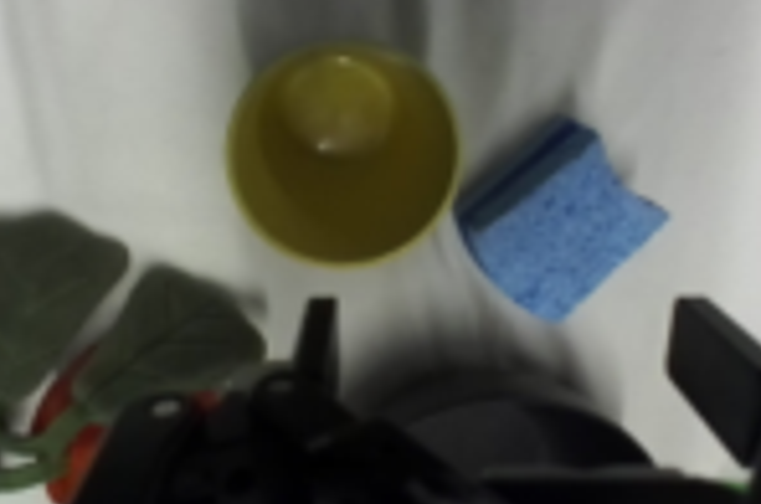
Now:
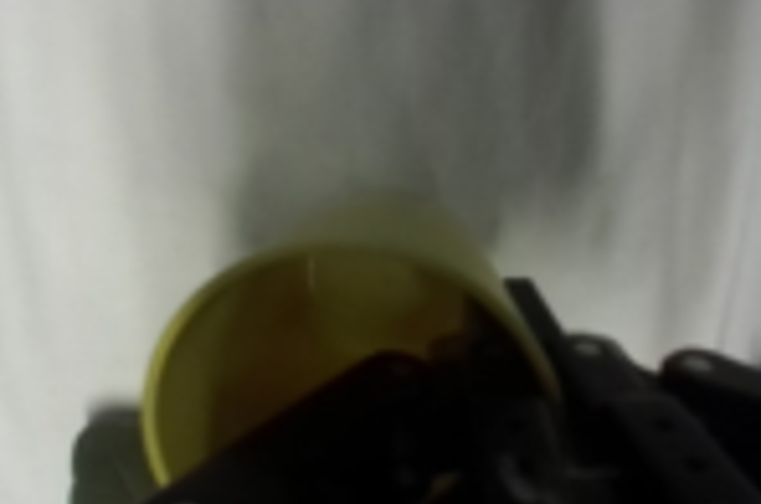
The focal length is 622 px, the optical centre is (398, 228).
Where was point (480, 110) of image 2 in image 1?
out of view
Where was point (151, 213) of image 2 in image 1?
[17, 64]
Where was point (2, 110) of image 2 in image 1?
out of view
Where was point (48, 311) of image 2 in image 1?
out of view
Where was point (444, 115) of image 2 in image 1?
out of view
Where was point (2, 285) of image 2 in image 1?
out of view
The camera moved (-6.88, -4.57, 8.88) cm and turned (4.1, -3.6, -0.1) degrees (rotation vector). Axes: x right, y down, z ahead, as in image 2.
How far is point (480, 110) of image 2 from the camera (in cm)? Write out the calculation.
Match in image 1: out of view, so can't triangulate
Depth ≈ 18.2 cm
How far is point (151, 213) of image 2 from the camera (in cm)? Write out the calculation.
Match in image 1: (17, 64)
Lens distortion: small
With the camera's turn undone = (17, 64) rotated by (-4.1, 3.6, 0.1) degrees = (74, 115)
Shift in y = 115 - 213 = -98 px
Pixels from centre = 115 - 228 = -113 px
Depth = (focal length · move down - pixels from centre · move ahead) / shift = (622 · (-4.57) - (-113) · 8.88) / (-98) = (-2842.54 - (-1003.44)) / (-98) = -1839.1 / (-98) = 18.8 cm
